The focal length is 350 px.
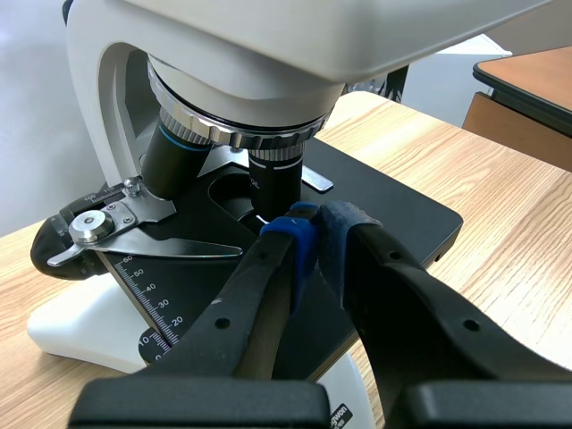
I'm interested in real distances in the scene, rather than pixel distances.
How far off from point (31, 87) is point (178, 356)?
1481 millimetres

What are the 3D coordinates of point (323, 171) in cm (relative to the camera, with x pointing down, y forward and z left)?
(-2.7, 19.2, -1.9)

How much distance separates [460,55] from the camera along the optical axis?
1.436 m

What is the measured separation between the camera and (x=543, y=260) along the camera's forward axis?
15.38 inches

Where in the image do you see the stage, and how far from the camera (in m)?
[407,216], 0.166 m

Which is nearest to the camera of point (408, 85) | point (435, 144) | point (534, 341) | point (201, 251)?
point (201, 251)

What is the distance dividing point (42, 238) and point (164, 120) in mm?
147

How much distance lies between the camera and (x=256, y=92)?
96mm

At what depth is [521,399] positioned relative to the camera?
0.044m

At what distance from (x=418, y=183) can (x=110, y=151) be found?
409 mm

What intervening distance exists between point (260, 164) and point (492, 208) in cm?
41.7

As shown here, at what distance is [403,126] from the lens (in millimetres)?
608

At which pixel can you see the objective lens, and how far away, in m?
[273, 178], 0.147 m

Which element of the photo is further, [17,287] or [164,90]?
[17,287]

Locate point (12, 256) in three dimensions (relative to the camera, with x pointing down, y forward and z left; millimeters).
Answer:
(41, 390, 311)

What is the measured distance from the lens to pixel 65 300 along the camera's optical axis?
0.930ft

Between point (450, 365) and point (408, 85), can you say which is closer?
point (450, 365)

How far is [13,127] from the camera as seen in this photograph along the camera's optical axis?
1.181 m

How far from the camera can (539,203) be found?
1.522 ft
